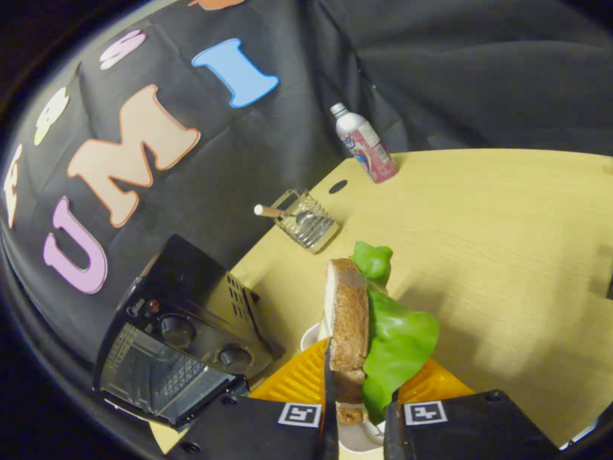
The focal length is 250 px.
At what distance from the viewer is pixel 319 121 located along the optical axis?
726mm

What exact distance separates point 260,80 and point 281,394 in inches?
32.16

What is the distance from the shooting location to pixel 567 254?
0.426ft

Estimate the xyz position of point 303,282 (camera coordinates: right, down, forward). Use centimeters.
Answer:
(-0.7, 9.1, 37.0)

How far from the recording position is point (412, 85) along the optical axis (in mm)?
648

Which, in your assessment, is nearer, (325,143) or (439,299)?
(439,299)

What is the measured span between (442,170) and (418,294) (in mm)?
291

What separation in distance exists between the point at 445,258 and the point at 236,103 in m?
0.701

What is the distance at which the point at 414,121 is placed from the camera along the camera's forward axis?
798 mm

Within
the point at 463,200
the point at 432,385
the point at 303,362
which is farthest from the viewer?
the point at 463,200

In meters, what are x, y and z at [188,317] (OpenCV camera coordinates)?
(-0.123, 0.095, 0.211)

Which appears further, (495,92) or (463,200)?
(495,92)

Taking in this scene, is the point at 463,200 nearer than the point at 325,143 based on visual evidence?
Yes

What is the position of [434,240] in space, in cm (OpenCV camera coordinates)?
(15.3, 1.4, 26.6)

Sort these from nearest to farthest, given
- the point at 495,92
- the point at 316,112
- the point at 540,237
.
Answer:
1. the point at 540,237
2. the point at 495,92
3. the point at 316,112

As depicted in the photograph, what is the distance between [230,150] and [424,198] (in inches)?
21.36

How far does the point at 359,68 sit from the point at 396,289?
3.141 ft

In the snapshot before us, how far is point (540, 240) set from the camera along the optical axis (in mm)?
165

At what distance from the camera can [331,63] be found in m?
0.687

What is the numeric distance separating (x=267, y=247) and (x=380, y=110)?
0.739 meters

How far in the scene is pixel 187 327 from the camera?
0.667 ft

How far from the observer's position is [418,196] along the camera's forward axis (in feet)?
1.184

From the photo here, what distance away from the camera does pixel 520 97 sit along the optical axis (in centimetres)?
36.7
